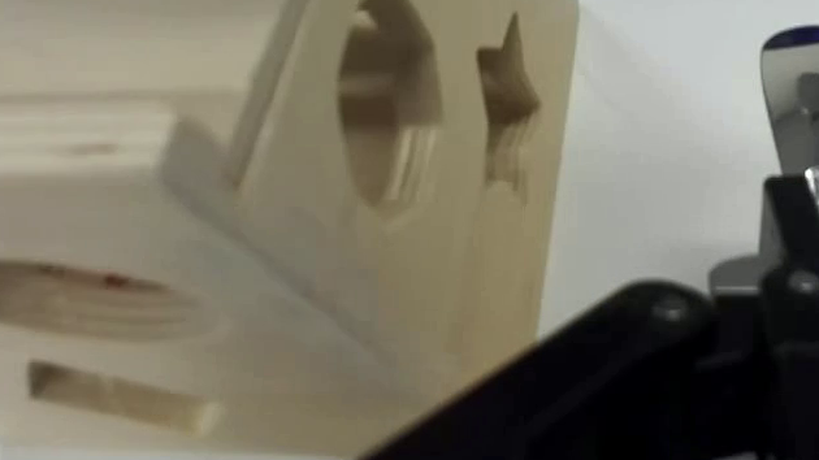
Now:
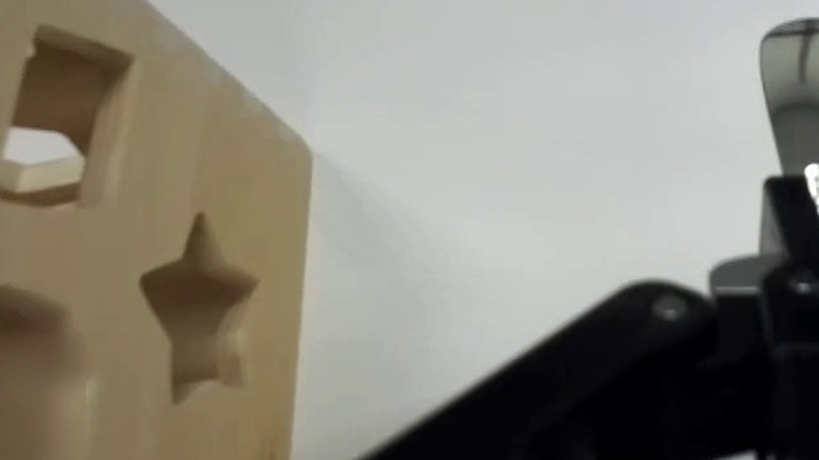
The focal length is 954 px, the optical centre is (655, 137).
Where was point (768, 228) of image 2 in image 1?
on the gripper
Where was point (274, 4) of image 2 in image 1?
out of view
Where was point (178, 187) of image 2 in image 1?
out of view
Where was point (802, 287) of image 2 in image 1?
on the gripper
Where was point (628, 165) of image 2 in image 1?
out of view
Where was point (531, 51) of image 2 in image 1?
out of view
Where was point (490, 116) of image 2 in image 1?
out of view
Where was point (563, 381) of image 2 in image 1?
on the gripper
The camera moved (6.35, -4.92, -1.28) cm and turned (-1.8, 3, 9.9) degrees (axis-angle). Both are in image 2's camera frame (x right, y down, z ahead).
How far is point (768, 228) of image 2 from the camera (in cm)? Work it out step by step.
Match in image 1: it moves with the camera, so can't triangulate
Depth by eye ≈ 15.8 cm
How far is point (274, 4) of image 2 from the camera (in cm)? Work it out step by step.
Match in image 1: out of view, so can't triangulate
Depth by eye ≈ 33.9 cm
